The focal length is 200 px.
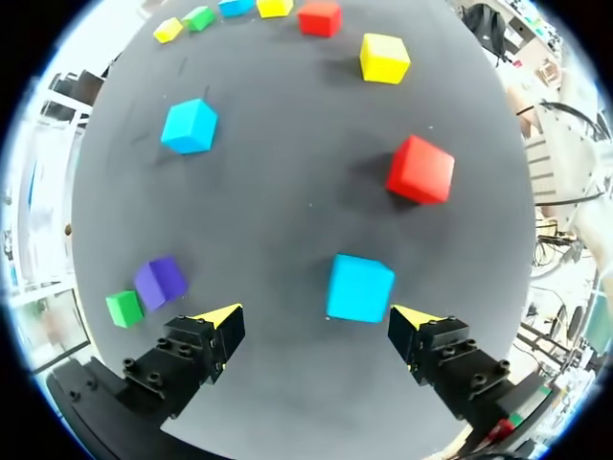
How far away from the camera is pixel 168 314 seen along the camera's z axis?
0.137m

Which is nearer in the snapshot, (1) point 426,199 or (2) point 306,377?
(1) point 426,199

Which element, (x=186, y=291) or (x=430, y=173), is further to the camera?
(x=186, y=291)

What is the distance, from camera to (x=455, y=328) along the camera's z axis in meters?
0.062

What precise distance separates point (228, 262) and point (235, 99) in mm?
128

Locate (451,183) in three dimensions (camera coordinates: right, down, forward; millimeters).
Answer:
(101, -38, 122)

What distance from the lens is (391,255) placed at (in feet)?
0.416

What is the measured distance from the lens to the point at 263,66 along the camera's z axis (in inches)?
4.84

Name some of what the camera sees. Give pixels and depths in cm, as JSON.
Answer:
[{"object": "purple cube", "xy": [161, 280], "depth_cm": 11.0}, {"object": "blue cube", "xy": [359, 288], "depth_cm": 9.8}]

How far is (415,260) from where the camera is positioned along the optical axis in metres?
0.126

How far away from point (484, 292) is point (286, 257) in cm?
17.0

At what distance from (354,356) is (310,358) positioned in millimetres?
34

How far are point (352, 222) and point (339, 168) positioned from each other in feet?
0.120

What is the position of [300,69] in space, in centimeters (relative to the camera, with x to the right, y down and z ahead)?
(-1.3, -13.3, 12.2)

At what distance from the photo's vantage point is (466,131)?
11.9 cm

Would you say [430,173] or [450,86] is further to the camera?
[450,86]

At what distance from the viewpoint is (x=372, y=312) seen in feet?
0.323

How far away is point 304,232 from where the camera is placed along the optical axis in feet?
0.421
